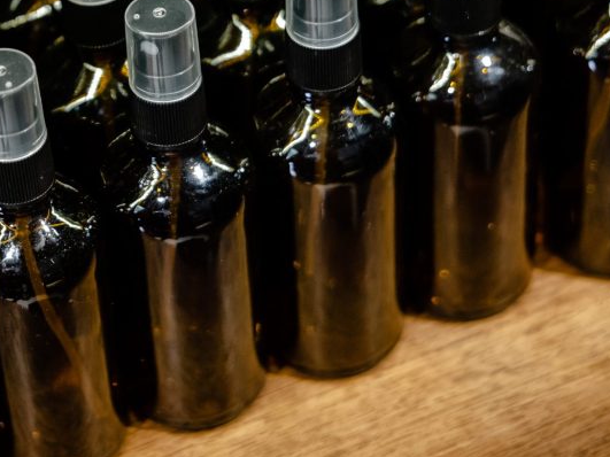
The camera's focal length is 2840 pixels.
the bottle body @ 325,230 size along longest axis: 3.4 inches
the amber glass bottle @ 174,235 distance from the bottle body @ 325,230: 2.1 inches
the bottle body @ 325,230 grip opening: 1.8 inches
sensor-to-amber glass bottle @ 174,235 distance: 33.6 inches
